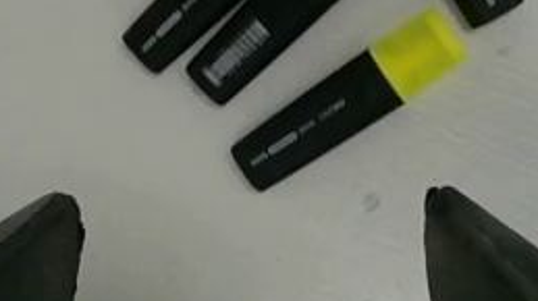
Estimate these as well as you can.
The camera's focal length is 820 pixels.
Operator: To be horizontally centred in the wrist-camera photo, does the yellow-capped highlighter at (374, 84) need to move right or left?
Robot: Left.
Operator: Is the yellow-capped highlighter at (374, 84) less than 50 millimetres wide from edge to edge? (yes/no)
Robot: Yes.
